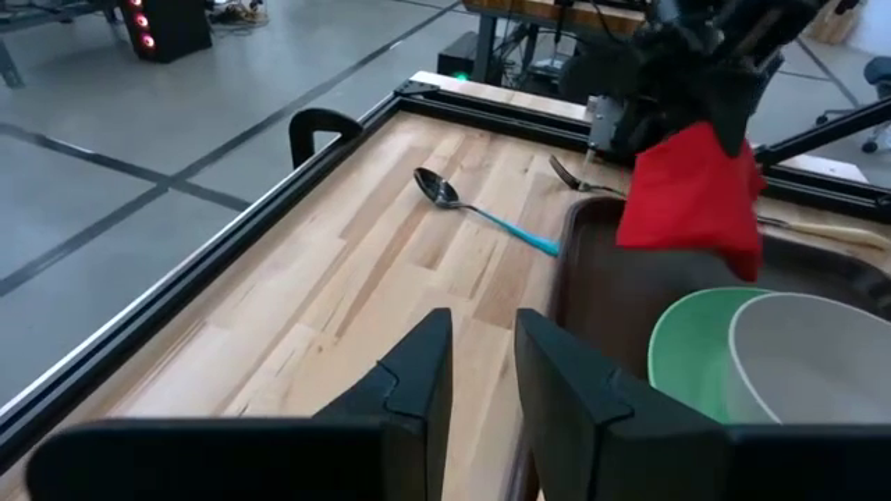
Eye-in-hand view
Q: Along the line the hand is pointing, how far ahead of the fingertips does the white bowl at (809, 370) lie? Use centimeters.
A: Approximately 22.3 centimeters.
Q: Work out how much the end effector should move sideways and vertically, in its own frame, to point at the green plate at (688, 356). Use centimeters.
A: To line the gripper up with the green plate at (688, 356) in its own frame, it should move 19.3 centimeters right and 15.7 centimeters down.
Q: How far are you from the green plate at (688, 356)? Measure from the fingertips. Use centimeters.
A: The fingertips are 34.1 centimeters from the green plate at (688, 356).
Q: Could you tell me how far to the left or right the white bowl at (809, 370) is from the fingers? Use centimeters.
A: My estimate is 29.1 centimeters right.
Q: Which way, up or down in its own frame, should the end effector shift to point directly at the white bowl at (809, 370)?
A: To aim directly at the white bowl at (809, 370), the end effector must shift, in its own frame, down.
